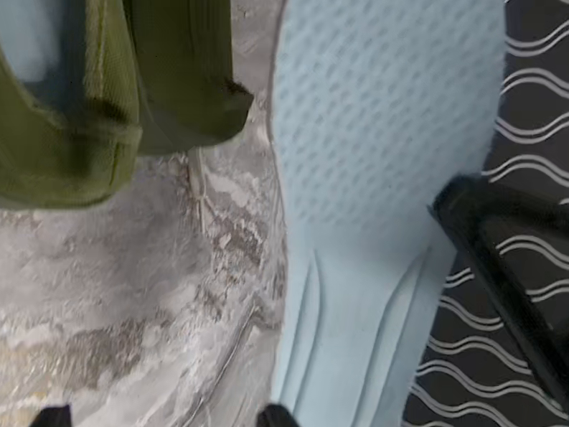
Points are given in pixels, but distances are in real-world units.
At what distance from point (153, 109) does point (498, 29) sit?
12.4cm

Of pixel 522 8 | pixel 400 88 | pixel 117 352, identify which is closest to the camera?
pixel 400 88

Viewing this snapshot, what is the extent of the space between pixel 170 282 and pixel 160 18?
14.7 cm

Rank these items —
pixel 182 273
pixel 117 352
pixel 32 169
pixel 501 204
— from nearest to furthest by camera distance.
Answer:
pixel 32 169 → pixel 501 204 → pixel 117 352 → pixel 182 273

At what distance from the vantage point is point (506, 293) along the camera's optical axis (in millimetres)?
213

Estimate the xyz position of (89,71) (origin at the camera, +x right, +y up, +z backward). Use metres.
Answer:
(-0.062, 0.043, -0.142)

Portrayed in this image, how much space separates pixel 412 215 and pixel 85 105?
127 mm

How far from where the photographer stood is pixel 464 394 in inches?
26.98

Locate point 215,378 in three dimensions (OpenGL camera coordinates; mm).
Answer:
(-49, -101, -328)

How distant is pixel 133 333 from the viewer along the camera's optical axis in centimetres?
24.5

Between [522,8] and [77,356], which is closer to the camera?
[77,356]

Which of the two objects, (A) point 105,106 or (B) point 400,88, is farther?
(B) point 400,88

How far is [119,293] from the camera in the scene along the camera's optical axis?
9.12 inches

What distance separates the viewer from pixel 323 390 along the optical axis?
0.217m

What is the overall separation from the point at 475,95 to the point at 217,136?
95 millimetres

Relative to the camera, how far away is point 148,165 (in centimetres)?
24.5

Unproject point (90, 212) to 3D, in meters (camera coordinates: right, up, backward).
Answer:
(-0.089, 0.001, -0.208)

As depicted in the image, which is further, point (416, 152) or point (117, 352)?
point (117, 352)

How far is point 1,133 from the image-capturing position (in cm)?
11.8

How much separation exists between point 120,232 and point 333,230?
10.6 centimetres

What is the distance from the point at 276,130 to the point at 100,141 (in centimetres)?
5.7

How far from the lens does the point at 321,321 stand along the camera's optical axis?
7.99 inches

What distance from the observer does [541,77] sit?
0.541 metres
